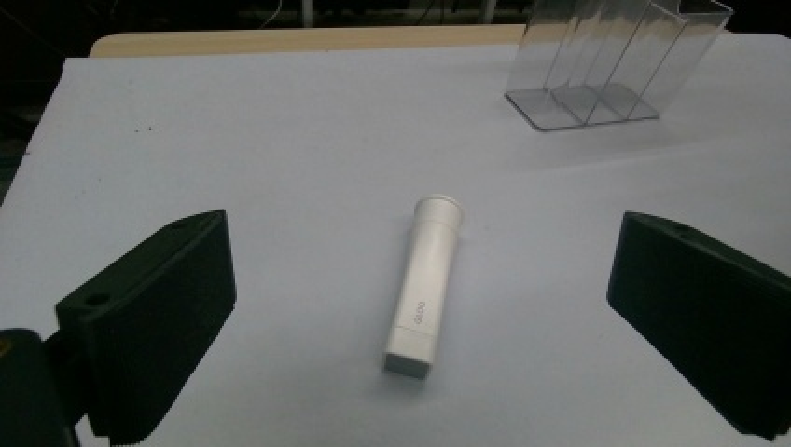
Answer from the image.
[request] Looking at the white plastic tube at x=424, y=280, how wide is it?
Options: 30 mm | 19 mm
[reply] 19 mm
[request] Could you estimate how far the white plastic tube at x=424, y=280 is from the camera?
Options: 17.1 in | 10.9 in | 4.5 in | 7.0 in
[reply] 7.0 in
